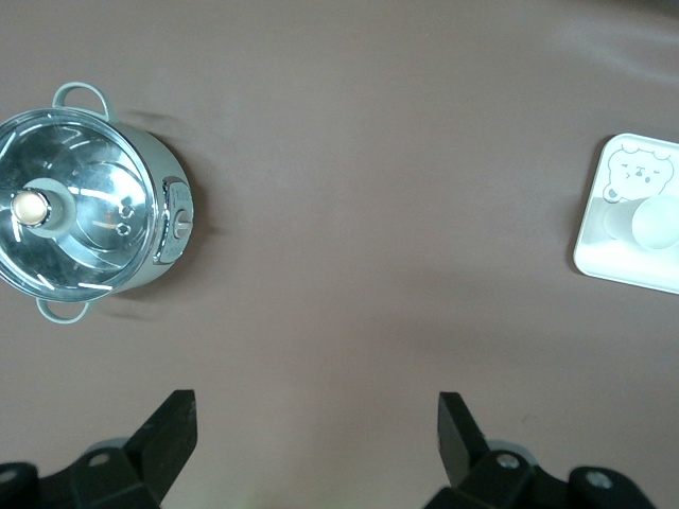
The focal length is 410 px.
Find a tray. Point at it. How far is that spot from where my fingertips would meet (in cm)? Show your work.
Where the fingertips would meet: pixel (317, 414), depth ≈ 16.4 cm
Tray: pixel (621, 261), depth ≈ 64.3 cm
Forward = object depth − fingertip depth = 64.3 − 16.4 = 47.9 cm
Right of the fingertips ≈ 44.9 cm
Down from the fingertips ≈ -5.9 cm
Total distance = √(forward² + right² + down²) = √(47.9² + 44.9² + (-5.9)²) = 65.9 cm
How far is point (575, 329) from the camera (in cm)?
66.1
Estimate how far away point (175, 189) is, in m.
0.548
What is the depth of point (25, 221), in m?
0.455
